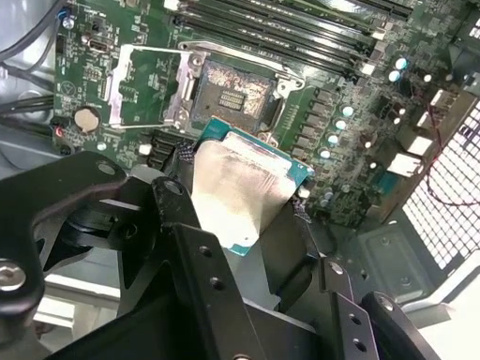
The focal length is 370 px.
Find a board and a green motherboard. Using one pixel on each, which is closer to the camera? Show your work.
Board: pixel (352, 181), depth ~ 34.4 cm
Green motherboard: pixel (360, 55), depth ~ 27.5 cm
Compare the depths: 27.5 < 34.4
Closer to the camera: green motherboard
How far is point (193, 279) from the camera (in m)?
0.08
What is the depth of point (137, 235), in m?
0.11
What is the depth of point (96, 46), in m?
0.27
